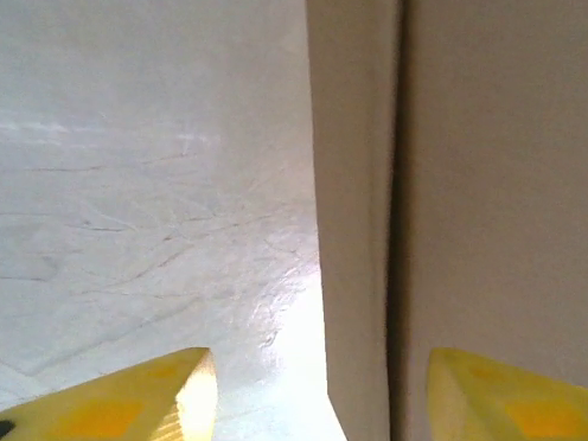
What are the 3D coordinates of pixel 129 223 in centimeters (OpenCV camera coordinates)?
(-5.0, 0.1, 14.4)

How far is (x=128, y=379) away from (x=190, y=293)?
0.329 ft

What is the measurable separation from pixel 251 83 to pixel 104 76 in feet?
0.119

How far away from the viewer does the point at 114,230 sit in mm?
144

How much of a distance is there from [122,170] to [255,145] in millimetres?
38

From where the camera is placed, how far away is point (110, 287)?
0.160 meters

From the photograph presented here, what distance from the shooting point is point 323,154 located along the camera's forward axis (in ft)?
0.484

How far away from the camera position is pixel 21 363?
0.560ft

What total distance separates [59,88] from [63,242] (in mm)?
50

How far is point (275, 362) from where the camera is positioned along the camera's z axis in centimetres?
23.8

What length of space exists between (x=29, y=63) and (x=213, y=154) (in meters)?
0.051

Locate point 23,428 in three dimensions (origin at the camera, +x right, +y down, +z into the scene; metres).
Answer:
(-0.036, 0.028, 0.065)

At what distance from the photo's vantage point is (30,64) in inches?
4.04

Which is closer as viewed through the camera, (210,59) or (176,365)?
(176,365)

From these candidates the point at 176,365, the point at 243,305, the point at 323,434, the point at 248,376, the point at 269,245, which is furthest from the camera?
the point at 323,434

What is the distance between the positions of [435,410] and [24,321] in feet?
0.438

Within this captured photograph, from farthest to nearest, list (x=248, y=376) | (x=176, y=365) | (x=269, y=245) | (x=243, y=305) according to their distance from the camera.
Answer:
1. (x=248, y=376)
2. (x=243, y=305)
3. (x=269, y=245)
4. (x=176, y=365)

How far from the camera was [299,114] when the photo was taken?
0.137 meters

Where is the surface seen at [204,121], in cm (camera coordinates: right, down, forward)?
(-2.4, -2.7, 12.8)

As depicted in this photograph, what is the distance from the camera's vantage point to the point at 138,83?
114mm

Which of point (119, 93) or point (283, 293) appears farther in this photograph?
point (283, 293)

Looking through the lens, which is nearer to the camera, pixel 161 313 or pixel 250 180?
pixel 250 180

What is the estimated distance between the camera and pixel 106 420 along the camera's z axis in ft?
0.243
